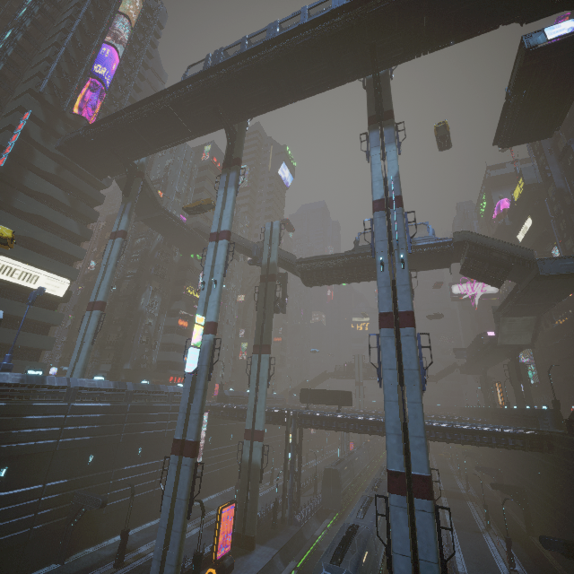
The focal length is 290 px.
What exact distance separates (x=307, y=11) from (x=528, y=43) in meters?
18.1

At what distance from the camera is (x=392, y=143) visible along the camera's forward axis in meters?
23.5

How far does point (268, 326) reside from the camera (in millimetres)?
34281

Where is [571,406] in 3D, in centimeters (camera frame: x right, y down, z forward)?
(4440, 1867, 4475)

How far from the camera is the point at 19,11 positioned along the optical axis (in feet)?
149

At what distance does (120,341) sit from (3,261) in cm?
1777

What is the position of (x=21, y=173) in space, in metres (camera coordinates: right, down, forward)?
(-30.59, -13.09, 33.12)

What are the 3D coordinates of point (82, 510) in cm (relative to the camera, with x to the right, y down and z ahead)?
(-1705, 1870, 2398)

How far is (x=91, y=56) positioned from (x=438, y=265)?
53.7 m

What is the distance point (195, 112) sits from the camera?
100 ft

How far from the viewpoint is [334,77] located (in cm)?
2633

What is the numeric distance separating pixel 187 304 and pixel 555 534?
5535 cm

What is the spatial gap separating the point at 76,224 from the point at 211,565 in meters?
40.9

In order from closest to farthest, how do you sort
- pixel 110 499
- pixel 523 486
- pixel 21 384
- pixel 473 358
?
pixel 21 384 → pixel 110 499 → pixel 523 486 → pixel 473 358

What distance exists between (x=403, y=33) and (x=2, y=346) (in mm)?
49012

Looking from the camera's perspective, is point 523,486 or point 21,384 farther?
point 523,486

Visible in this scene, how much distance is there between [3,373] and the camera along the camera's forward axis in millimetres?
22016

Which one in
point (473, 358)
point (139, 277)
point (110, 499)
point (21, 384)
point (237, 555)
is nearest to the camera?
point (21, 384)

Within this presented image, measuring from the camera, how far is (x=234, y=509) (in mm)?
25078

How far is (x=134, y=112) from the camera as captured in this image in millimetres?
31375

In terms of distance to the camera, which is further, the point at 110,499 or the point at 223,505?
the point at 110,499

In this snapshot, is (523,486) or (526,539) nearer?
(526,539)

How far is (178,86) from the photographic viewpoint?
28.8m
